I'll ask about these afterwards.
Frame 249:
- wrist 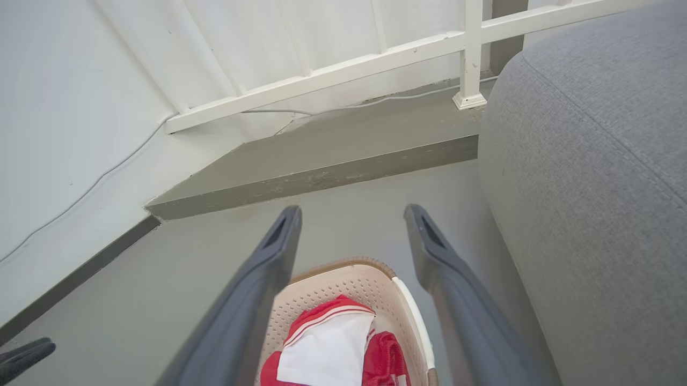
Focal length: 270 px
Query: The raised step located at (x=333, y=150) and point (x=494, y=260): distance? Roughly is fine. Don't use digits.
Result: forty-six centimetres
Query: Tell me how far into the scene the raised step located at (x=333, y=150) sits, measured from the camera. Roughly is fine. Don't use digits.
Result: seventy-two centimetres
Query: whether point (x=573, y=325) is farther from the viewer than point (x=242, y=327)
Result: yes
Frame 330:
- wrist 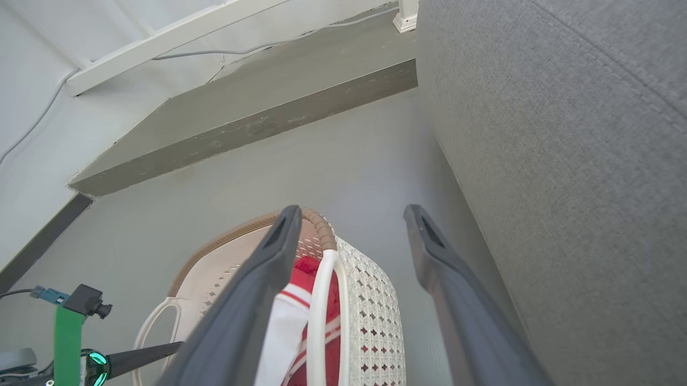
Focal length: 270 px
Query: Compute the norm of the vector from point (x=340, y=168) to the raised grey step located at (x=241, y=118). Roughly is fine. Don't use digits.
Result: twenty-seven centimetres
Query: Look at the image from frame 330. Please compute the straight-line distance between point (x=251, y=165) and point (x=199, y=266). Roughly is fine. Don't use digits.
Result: thirty-three centimetres
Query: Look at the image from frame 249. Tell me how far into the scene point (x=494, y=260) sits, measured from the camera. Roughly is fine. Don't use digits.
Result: forty-five centimetres
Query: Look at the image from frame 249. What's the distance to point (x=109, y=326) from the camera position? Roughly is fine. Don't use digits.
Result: sixty-one centimetres
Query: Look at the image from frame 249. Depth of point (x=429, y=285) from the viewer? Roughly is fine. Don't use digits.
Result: eight centimetres
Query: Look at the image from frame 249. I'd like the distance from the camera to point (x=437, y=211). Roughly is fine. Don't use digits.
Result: fifty-six centimetres
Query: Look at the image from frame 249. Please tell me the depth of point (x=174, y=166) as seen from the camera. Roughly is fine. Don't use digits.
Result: eighty-two centimetres
